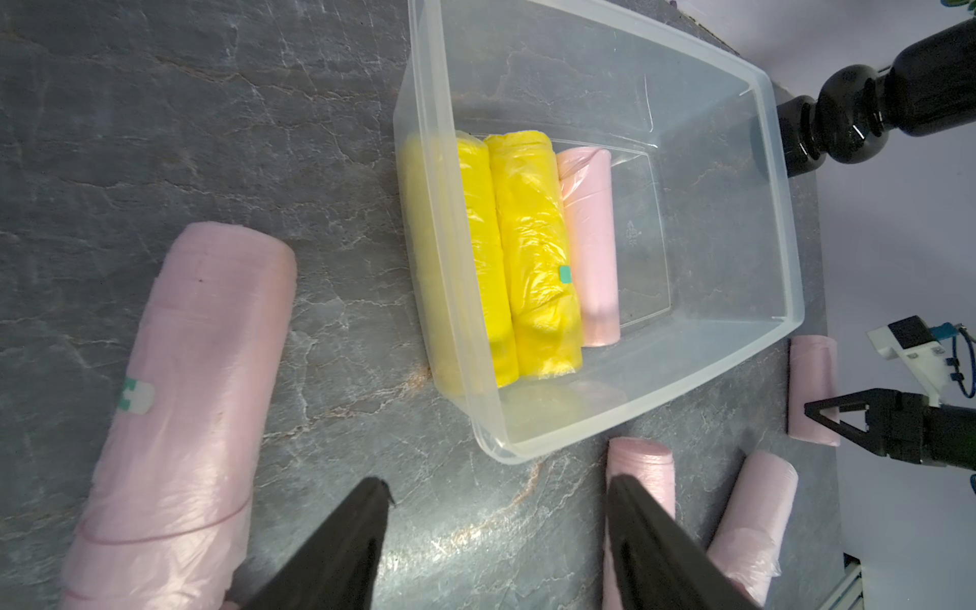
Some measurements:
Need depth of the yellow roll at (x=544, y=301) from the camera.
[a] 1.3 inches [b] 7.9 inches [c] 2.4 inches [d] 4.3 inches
[b] 7.9 inches
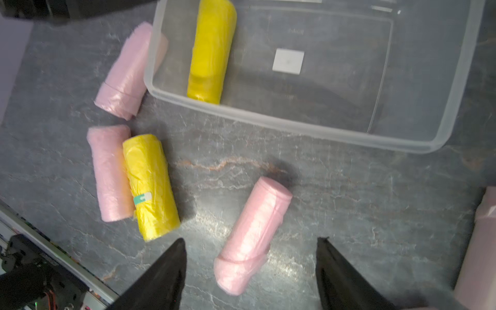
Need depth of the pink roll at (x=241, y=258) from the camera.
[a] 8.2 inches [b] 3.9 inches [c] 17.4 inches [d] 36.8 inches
[a] 8.2 inches
